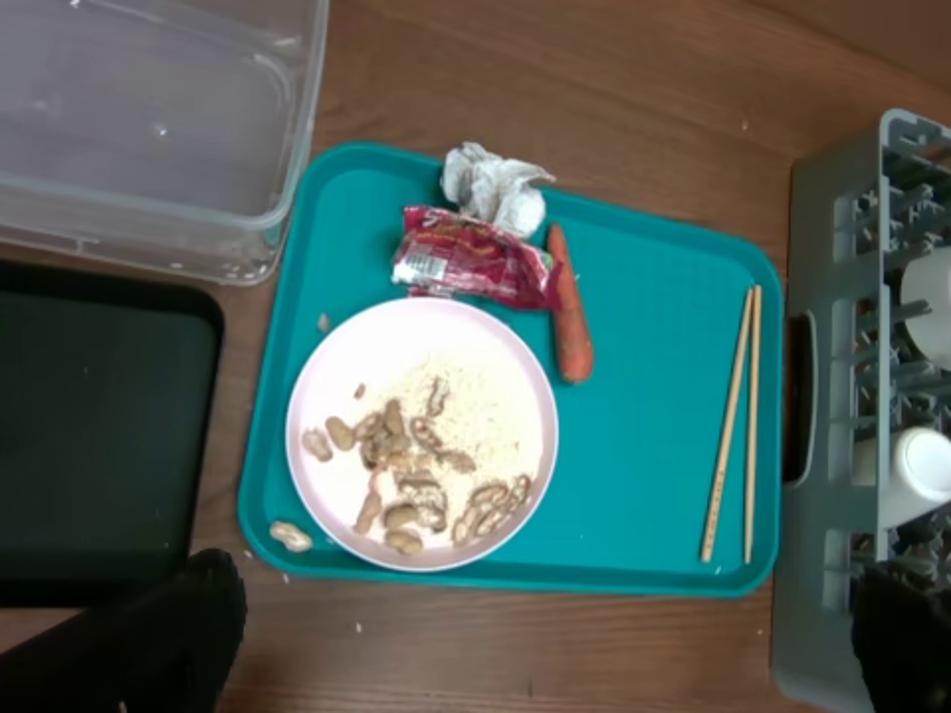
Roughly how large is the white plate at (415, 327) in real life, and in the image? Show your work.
True size ≈ 18.6 cm
Edge pixels: (325, 531), (518, 338)
Size in the image = √((518 − 325)² + (531 − 338)²) = 273 px
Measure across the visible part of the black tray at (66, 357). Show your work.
True size ≈ 20.1 cm
Edge pixels: (69, 272), (69, 605)
Size in the image = 605 − 272 = 333 px
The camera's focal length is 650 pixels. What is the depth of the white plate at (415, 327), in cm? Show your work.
Distance = focal length × true size / size in the image = 650 × 18.6 / 273 = 44.3 cm
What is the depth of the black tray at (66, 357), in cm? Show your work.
Distance = focal length × true size / size in the image = 650 × 20.1 / 333 = 39.2 cm
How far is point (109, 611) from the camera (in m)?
0.071
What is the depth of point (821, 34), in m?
0.681
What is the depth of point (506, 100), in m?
0.535
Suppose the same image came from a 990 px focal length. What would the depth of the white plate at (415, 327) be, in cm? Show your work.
Distance = focal length × true size / size in the image = 990 × 18.6 / 273 = 67.5 cm
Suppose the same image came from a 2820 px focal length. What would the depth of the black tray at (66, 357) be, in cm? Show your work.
Distance = focal length × true size / size in the image = 2820 × 20.1 / 333 = 170.2 cm
